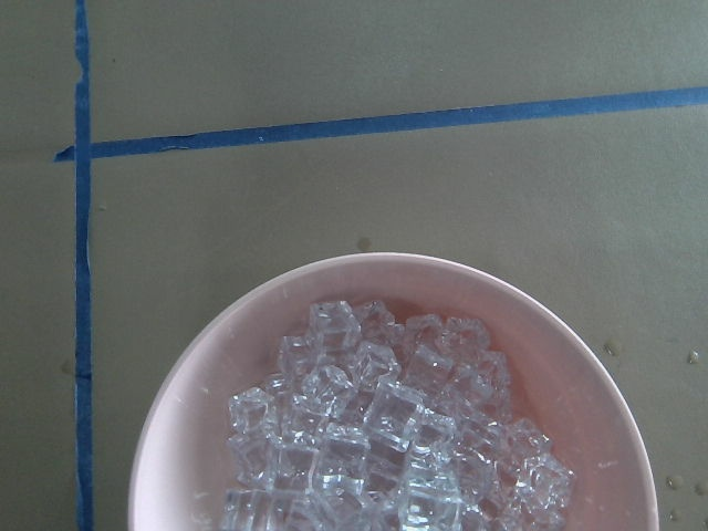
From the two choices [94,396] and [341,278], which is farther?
[94,396]

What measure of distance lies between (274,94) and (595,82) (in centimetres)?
19.4

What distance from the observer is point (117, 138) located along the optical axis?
323 mm

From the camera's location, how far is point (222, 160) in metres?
0.317

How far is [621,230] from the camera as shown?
29.7 centimetres

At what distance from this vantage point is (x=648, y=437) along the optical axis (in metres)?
0.286

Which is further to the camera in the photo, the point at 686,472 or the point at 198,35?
the point at 198,35

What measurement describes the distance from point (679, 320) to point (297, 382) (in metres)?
0.218

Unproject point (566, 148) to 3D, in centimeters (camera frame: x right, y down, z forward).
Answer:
(12.5, -6.8, 30.3)

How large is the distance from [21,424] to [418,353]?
0.248 m

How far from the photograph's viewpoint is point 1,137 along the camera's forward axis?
1.077 ft

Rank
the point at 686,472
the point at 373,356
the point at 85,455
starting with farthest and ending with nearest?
the point at 85,455 → the point at 686,472 → the point at 373,356

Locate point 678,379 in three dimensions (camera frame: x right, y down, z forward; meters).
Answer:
(0.182, 0.066, 0.288)

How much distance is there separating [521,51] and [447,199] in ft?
0.334

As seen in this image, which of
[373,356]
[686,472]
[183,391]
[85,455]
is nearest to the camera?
[183,391]

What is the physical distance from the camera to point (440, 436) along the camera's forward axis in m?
0.247

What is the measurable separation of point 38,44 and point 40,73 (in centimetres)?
2.0

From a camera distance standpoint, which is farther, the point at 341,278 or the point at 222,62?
the point at 222,62

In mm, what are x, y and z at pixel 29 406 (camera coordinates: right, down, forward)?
(-199, 87, 312)

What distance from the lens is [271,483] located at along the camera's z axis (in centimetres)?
24.9

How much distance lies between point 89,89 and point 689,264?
381 millimetres

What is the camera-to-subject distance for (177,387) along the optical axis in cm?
21.2

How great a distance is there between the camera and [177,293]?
12.27 inches
